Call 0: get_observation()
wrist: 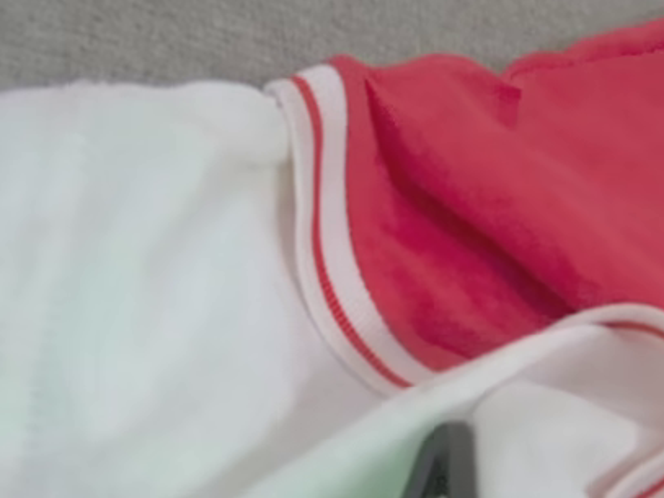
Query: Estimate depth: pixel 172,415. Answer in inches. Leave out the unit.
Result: 4.7
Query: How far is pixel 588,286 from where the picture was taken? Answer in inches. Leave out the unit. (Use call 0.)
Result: 6.1
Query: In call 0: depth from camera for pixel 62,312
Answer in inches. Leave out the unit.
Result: 4.7
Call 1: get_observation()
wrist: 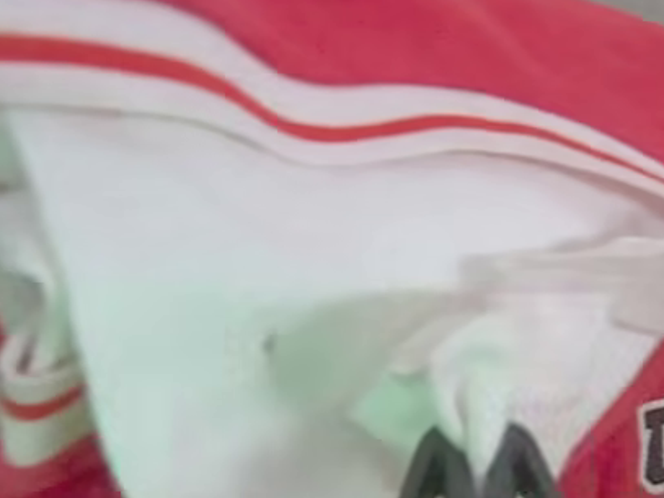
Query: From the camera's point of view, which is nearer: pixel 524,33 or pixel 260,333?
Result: pixel 260,333
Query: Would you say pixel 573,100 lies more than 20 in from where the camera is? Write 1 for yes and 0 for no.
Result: 0
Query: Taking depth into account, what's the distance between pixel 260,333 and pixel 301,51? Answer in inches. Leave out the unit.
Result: 2.5
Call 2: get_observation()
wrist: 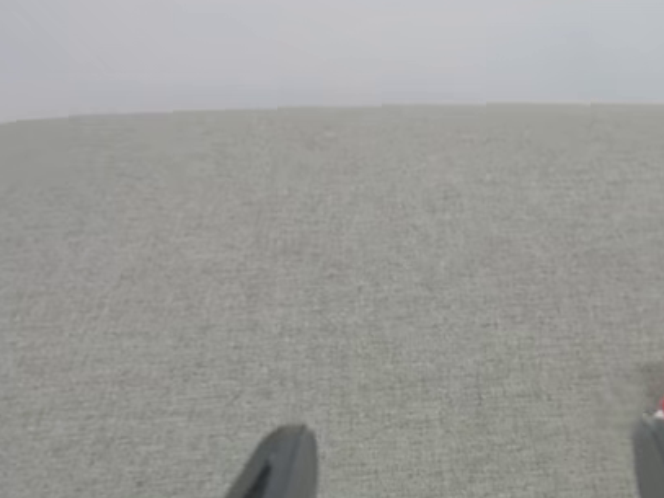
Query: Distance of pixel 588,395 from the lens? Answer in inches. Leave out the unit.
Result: 9.5
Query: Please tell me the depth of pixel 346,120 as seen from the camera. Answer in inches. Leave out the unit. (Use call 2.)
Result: 17.5
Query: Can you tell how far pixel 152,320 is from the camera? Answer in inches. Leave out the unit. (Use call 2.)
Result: 11.9
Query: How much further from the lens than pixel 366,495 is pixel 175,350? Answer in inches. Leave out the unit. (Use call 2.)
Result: 2.5
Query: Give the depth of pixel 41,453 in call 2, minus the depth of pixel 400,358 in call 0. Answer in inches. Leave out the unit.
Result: 4.9
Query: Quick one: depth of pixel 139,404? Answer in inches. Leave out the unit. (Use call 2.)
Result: 10.6
